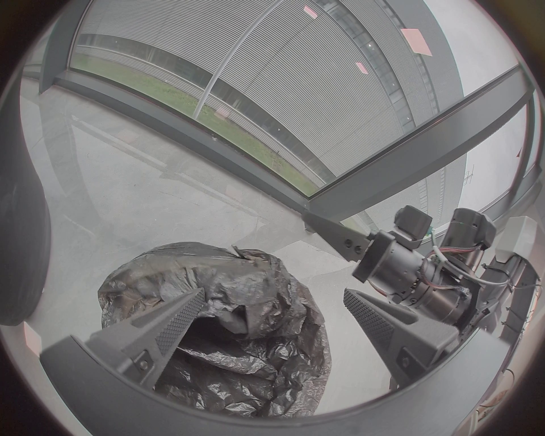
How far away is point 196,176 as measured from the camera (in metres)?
0.42

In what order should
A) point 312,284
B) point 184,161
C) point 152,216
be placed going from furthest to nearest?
point 312,284 > point 184,161 > point 152,216

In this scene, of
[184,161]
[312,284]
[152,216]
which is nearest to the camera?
[152,216]

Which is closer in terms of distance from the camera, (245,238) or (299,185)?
(245,238)

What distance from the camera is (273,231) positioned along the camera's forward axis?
1.777 feet

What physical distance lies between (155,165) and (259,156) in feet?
1.22

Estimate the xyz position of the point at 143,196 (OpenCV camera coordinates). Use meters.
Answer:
(-0.314, -0.054, 0.288)

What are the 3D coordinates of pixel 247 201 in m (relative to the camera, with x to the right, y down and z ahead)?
(-0.089, -0.060, 0.518)

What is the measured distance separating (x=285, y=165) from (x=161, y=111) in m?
0.51

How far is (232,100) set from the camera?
0.38 m

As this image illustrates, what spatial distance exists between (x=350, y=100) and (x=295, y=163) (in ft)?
1.03

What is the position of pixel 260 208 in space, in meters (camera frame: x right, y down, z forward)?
(-0.045, -0.038, 0.548)

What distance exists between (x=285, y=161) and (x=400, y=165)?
45.1cm

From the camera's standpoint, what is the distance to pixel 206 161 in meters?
0.46

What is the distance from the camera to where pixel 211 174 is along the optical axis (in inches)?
18.07

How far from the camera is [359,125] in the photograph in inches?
16.82

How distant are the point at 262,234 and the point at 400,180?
20.64 inches

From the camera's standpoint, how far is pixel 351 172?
58.3 cm

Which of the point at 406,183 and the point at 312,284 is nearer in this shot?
the point at 406,183

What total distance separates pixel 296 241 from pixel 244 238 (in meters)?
0.25

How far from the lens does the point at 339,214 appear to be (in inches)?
22.88

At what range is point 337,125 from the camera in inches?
17.40
